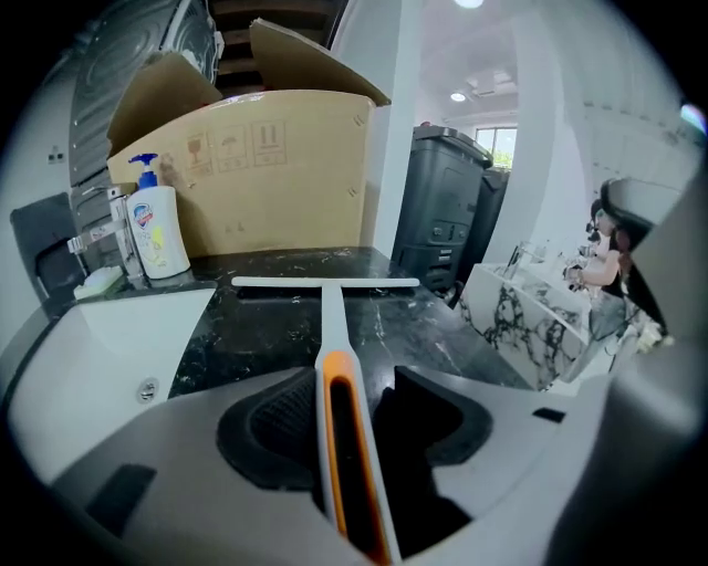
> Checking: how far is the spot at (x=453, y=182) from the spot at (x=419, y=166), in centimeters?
My estimate is 19.5 cm.
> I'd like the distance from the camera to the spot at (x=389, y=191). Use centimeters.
Depth: 53.5 cm.
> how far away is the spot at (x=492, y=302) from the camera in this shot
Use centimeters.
I'd say 49.0 cm.
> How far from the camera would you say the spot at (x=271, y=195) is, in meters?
Its depth is about 0.240 m.
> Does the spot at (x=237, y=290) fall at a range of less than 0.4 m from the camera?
Yes
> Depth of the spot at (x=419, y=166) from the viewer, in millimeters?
I'd estimate 654 mm.
